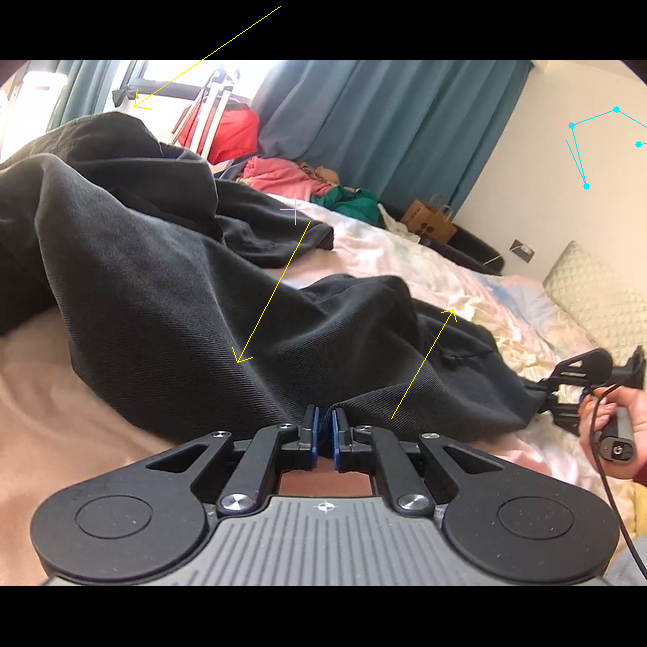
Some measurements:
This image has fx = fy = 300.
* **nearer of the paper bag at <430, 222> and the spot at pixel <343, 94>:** spot at pixel <343, 94>
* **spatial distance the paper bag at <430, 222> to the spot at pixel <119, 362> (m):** 1.9
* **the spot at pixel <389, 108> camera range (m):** 1.3
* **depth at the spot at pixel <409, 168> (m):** 1.7
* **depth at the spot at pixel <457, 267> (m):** 0.9
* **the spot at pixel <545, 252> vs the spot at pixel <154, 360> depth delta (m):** 1.2
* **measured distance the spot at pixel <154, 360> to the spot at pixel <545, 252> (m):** 1.9
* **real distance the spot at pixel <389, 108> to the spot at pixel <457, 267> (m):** 1.2
